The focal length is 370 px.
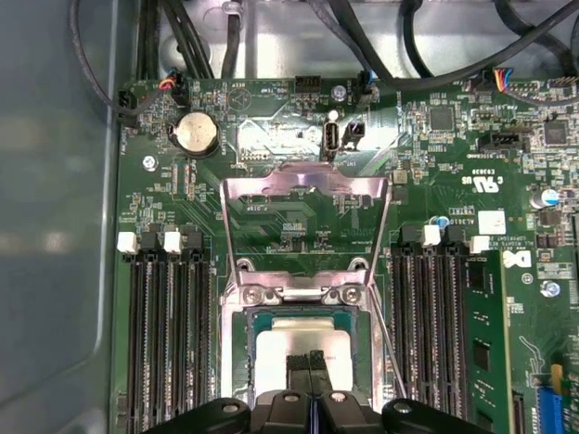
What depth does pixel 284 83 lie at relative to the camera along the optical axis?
7.41 inches

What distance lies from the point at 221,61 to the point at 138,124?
5.9 centimetres

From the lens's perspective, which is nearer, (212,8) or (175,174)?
(175,174)

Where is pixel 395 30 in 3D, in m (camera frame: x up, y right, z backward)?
(0.105, 0.059, -0.206)

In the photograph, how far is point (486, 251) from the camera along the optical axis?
15.6cm

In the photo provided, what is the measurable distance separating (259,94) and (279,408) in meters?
0.145

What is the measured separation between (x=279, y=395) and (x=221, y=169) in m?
0.111

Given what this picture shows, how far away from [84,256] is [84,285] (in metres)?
0.012

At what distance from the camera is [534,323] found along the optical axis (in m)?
0.176

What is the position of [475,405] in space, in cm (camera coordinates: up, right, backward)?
(-8.4, 8.3, -16.2)

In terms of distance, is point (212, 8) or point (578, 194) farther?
point (212, 8)

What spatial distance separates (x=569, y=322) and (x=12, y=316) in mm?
231

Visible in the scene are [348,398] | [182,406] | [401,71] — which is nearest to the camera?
[348,398]

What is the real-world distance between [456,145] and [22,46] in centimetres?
18.6

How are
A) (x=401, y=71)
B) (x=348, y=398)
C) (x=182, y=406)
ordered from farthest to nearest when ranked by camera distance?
(x=401, y=71), (x=182, y=406), (x=348, y=398)

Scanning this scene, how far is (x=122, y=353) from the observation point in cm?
17.0

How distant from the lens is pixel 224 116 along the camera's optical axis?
0.610ft

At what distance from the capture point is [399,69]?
20.3 cm

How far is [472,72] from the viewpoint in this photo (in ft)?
0.593

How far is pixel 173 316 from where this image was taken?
172 mm

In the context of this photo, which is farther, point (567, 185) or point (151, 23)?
point (151, 23)

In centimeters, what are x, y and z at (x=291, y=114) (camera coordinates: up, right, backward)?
(5.2, 0.1, -18.6)

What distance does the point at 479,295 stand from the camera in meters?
0.160
